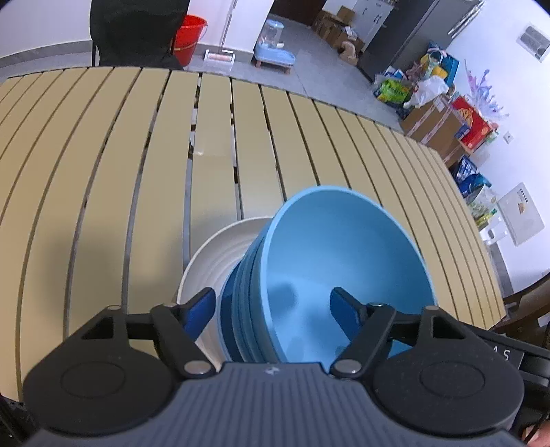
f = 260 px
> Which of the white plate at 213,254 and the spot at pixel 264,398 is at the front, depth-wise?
spot at pixel 264,398
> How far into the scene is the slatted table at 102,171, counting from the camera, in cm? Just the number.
24.4
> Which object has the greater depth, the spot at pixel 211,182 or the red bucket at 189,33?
red bucket at 189,33
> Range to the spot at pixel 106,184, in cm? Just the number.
23.9
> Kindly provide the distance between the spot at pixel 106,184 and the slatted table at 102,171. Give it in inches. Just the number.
0.8
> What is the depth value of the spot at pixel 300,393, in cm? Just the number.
5.0
